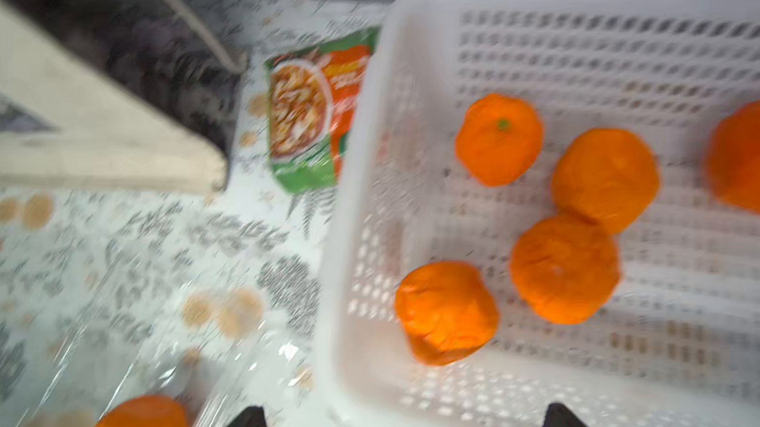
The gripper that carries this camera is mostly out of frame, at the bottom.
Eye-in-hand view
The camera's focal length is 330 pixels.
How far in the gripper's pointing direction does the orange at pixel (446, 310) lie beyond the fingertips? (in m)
about 0.100 m
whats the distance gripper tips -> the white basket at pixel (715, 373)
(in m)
about 0.271 m
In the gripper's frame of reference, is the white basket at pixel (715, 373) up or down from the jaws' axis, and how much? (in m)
down by 0.102 m
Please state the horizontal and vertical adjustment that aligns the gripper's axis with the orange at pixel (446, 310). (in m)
right by 0.028 m, down by 0.042 m
